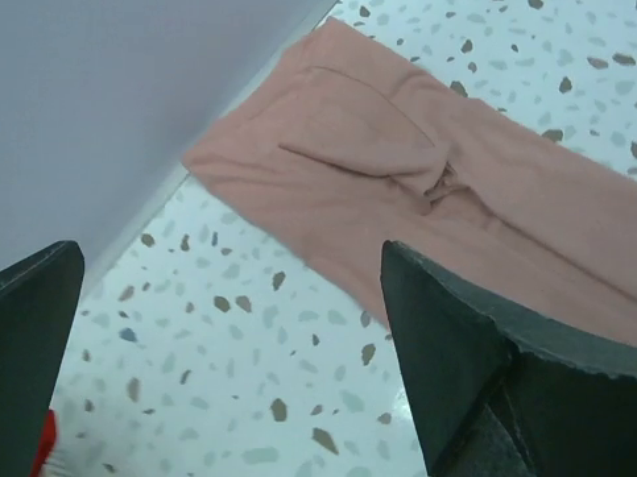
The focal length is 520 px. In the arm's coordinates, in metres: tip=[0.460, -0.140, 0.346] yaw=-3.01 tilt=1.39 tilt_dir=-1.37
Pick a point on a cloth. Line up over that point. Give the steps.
Cloth: at (350, 153)
Going straight down, the gripper lands at: (368, 396)
Offset right in the picture ≈ 0.008 m (as if seen from straight overhead; perspective puts the point's pixel left of the landing spot)
Offset up in the picture ≈ 0.225 m
Picture right, in the arm's axes = (cos(yaw), sin(yaw)) = (cos(-3.01), sin(-3.01)) = (-0.991, -0.131)
Picture up, in the arm's axes = (-sin(yaw), cos(yaw)) = (0.131, -0.991)
Move = offset right * picture right + offset up * picture up = 0.008 * (-0.991, -0.131) + 0.225 * (0.131, -0.991) = (0.022, -0.224) m
Goal = tip + move = (0.460, -0.140) + (0.022, -0.224) = (0.482, -0.364) m
Distance to move = sqrt(0.022^2 + (-0.224)^2) = 0.225 m
Lined up before moving (within 0.02 m)? 0.225 >= 0.02, so no
